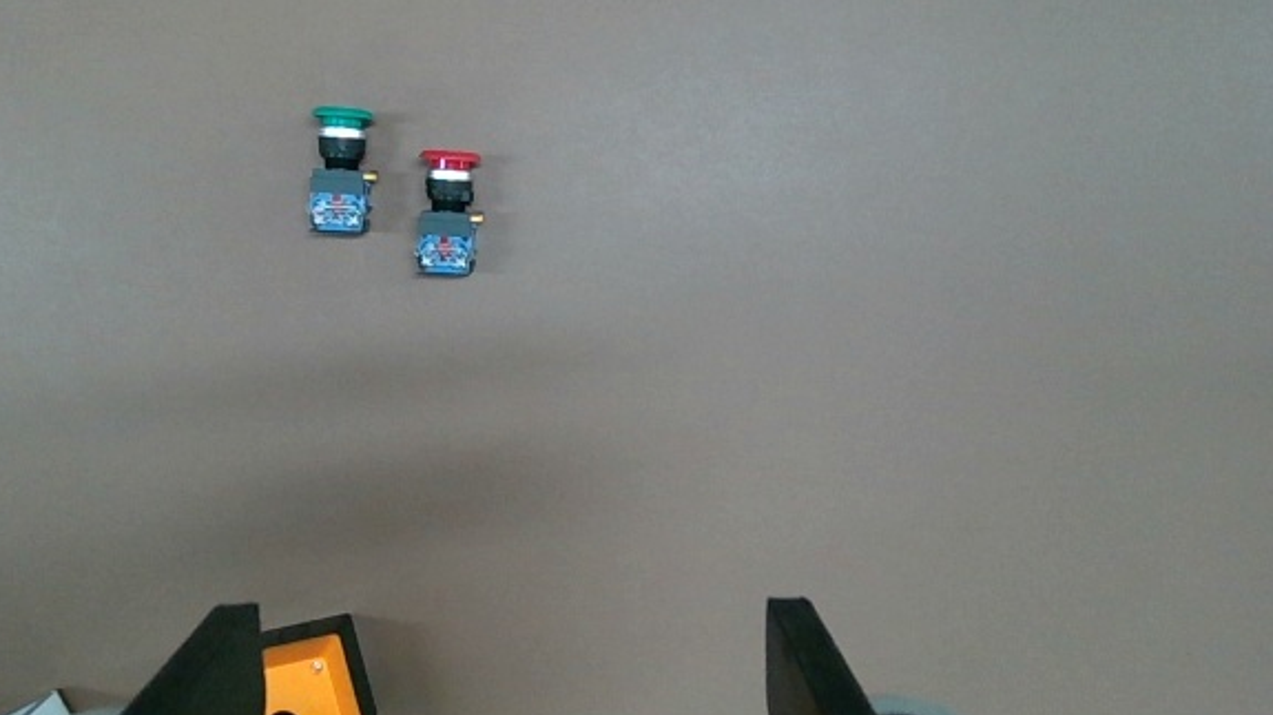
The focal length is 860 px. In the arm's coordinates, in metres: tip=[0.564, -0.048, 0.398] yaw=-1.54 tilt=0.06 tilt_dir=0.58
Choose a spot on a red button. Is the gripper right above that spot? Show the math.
Red button: pixel (446, 213)
Spot straight below the gripper: (570, 355)
Gap right in the image ≈ -0.075 m
Gap up in the image ≈ 0.093 m
Image right, in the arm's axes = (cos(yaw), sin(yaw)) = (cos(-1.54), sin(-1.54)) = (0.031, -1.000)
Image up, in the arm's axes = (-sin(yaw), cos(yaw)) = (1.000, 0.031)
Move = gap right · image right + gap up · image up = -0.075 · (0.031, -1.000) + 0.093 · (1.000, 0.031) = (0.091, 0.078) m
Target = tip + move = (0.564, -0.048) + (0.091, 0.078) = (0.655, 0.030) m
Distance to move = √(0.091² + 0.078²) = 0.120 m
Lined up (within 0.02 m)? 0.120 ≥ 0.02, so no
